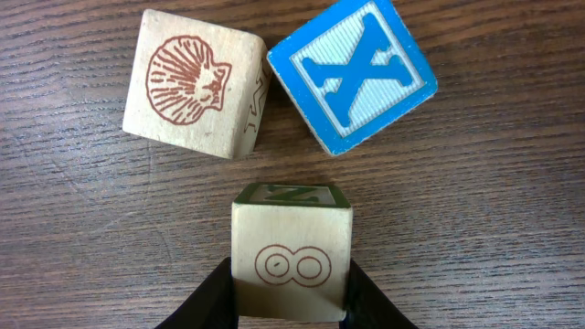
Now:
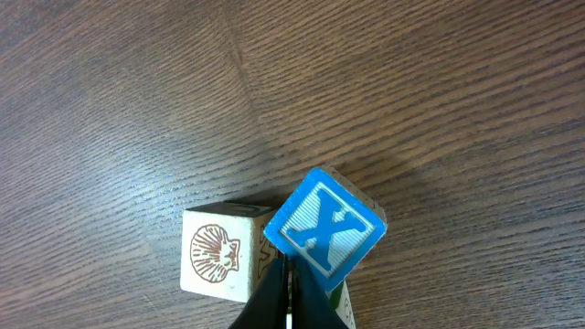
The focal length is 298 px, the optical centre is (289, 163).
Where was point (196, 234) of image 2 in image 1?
[162, 48]
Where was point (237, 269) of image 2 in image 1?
[219, 107]
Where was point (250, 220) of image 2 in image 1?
[253, 38]
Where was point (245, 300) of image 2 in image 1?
[224, 153]
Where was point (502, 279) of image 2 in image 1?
[507, 183]
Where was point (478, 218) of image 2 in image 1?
[503, 114]
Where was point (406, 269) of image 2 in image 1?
[411, 161]
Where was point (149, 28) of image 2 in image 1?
out of view
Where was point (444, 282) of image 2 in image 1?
[448, 181]
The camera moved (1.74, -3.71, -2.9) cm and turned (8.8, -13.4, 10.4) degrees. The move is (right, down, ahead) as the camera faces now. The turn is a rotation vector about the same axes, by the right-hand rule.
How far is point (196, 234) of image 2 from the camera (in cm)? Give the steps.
In image 1: (162, 48)
Lens distortion: small
Without the rotation = (162, 48) rotated by (-8.8, 13.4, -10.4) degrees = (229, 120)
Disparity in y = 120 - 234 = -114 px
Pixels from centre = 120 - 163 = -43 px
Depth = (focal length × move down - pixels from centre × move ahead) / disparity = (298 × (-3.71) - (-43) × (-2.9)) / (-114) = (-1105.58 - 124.7) / (-114) = -1230.28 / (-114) = 10.8 cm
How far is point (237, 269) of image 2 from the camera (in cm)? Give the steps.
In image 1: (219, 107)
Lens distortion: small
Without the rotation = (219, 107) rotated by (-8.8, 13.4, -10.4) degrees = (286, 161)
Disparity in y = 161 - 269 = -108 px
Pixels from centre = 161 - 163 = -2 px
Depth = (focal length × move down - pixels from centre × move ahead) / disparity = (298 × (-3.71) - (-2) × (-2.9)) / (-108) = (-1105.58 - 5.8) / (-108) = -1111.38 / (-108) = 10.3 cm
